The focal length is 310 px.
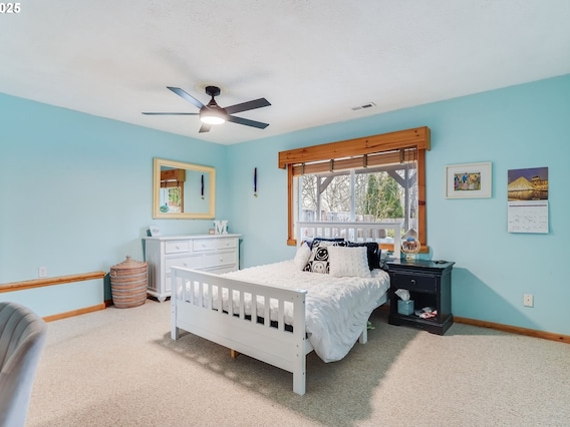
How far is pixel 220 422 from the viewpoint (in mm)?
1791

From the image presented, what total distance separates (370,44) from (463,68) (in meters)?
1.00

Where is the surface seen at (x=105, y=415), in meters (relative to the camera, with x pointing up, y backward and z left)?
(-1.20, -1.88, 1.06)

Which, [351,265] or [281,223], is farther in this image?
[281,223]

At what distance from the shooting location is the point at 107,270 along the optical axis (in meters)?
4.16

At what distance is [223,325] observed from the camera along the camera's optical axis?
8.31 feet

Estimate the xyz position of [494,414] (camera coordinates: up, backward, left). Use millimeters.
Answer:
(-1195, -1790, -1245)

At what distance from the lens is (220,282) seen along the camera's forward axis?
259cm

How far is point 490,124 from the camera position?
10.3 ft

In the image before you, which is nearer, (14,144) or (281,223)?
(14,144)

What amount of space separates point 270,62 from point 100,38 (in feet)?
4.13

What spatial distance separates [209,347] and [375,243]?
2.10m

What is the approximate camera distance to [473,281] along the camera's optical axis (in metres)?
3.26

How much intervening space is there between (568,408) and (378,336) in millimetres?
1442

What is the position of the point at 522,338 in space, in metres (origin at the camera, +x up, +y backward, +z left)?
(-1.20, -2.88, -2.28)

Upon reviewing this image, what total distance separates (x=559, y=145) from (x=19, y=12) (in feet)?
14.4

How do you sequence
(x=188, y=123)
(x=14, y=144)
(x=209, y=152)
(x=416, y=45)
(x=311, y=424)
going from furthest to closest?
1. (x=209, y=152)
2. (x=188, y=123)
3. (x=14, y=144)
4. (x=416, y=45)
5. (x=311, y=424)

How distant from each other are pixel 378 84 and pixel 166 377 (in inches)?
124

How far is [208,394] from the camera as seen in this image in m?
2.07

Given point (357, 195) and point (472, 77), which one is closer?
point (472, 77)

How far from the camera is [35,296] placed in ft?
11.5

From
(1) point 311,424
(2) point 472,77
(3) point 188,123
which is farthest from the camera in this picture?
(3) point 188,123

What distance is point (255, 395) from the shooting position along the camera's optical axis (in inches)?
80.8
